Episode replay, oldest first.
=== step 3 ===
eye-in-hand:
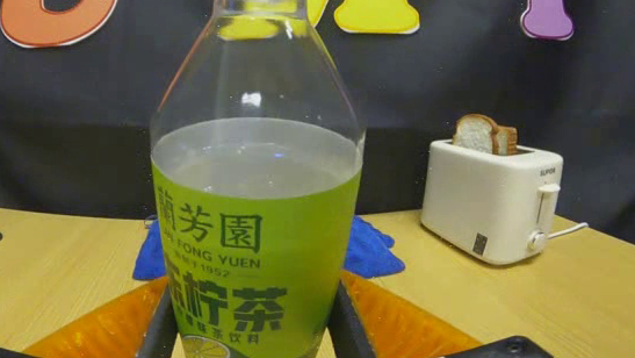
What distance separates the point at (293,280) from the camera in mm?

104mm.

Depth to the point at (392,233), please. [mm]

572mm.

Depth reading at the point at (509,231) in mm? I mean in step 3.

423mm.

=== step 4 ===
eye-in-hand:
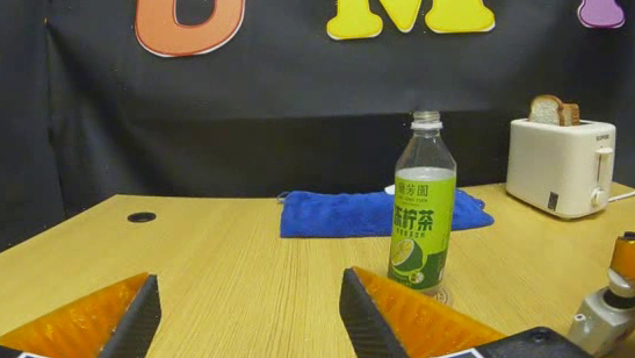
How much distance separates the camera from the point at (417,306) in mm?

128mm.

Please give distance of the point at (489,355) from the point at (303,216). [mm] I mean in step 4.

529mm.

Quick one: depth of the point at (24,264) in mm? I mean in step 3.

350mm.

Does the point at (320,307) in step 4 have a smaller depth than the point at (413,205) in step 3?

Yes.

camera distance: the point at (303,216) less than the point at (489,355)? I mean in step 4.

No.

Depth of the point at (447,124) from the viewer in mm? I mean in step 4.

683mm.

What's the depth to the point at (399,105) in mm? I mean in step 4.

676mm.

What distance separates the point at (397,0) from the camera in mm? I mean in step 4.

631mm.

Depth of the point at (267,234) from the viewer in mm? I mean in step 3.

93mm.

